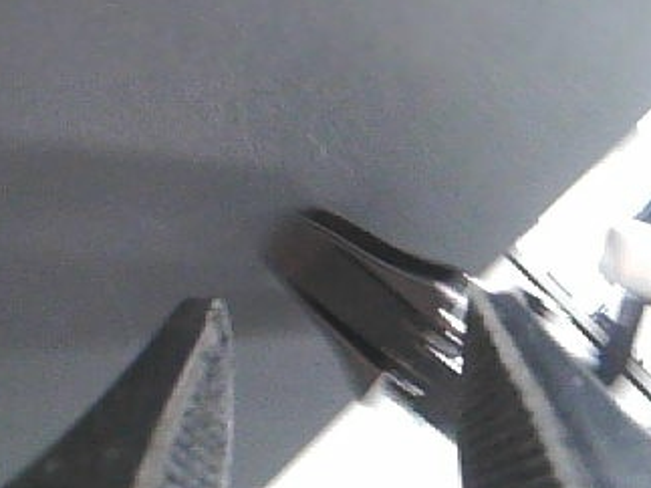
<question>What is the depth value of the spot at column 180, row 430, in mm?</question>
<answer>It's 93 millimeters away.</answer>
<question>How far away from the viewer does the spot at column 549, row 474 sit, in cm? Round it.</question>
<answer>Close to 9 centimeters.</answer>
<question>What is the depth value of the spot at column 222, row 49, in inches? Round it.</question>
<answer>The camera is 13 inches from the spot at column 222, row 49.</answer>
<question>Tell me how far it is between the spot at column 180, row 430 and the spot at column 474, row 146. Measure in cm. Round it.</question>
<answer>It comes to 34 centimeters.</answer>
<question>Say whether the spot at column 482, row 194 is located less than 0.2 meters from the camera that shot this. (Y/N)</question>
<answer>N.</answer>
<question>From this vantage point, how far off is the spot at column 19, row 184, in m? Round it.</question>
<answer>Its depth is about 0.31 meters.</answer>
